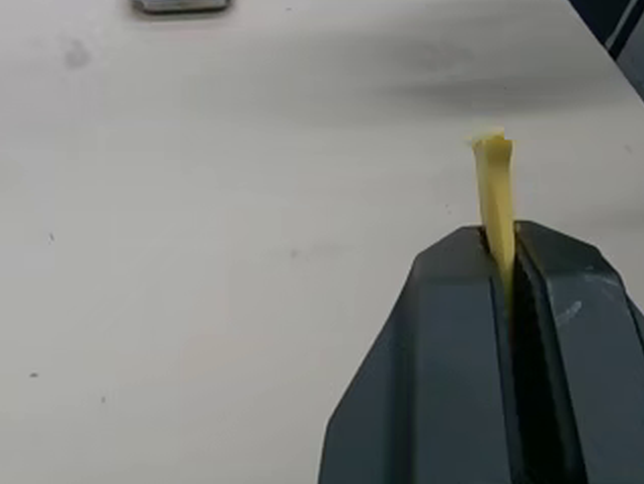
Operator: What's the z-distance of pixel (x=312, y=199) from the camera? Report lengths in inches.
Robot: 9.6 in
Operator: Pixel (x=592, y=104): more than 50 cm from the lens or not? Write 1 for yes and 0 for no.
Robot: 0
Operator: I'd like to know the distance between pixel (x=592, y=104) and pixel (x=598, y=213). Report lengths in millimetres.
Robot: 63 mm
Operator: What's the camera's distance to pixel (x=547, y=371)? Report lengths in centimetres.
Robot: 6.9 cm
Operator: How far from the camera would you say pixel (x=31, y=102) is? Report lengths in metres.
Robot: 0.278 m
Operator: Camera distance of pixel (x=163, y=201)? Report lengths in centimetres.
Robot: 24.3 cm
